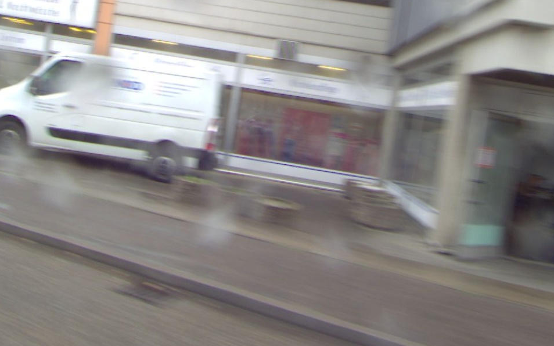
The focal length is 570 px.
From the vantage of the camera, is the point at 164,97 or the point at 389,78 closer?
the point at 164,97

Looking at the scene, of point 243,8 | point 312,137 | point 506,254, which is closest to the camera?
point 506,254

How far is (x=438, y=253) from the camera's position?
8936mm

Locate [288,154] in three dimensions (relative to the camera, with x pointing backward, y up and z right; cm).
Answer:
(-1466, 47, 29)

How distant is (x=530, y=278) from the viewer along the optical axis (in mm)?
8394

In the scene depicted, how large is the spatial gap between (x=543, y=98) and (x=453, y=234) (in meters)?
2.54

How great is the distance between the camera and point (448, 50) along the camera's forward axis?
989 centimetres

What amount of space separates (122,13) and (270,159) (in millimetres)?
5133

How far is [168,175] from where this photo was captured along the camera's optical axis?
37.1 feet

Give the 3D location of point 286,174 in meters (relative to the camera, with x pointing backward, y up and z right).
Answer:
(-14.28, -0.02, 0.21)

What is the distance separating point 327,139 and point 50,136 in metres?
7.29

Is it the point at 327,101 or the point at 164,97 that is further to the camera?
the point at 327,101

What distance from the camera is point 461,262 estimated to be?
8819 mm

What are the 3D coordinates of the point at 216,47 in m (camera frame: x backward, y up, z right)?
(-14.00, 3.00, -1.51)

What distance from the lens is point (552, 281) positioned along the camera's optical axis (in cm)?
846

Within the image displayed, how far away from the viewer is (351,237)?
9.00 m

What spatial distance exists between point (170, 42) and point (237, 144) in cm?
321

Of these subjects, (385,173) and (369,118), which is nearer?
(385,173)

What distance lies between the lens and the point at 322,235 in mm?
8742

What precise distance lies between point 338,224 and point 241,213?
2056mm

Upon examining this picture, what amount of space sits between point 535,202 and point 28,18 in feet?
44.0

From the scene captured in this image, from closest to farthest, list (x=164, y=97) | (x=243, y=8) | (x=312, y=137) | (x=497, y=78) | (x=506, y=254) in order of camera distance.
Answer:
1. (x=497, y=78)
2. (x=506, y=254)
3. (x=164, y=97)
4. (x=243, y=8)
5. (x=312, y=137)

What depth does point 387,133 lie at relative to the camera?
1417 cm
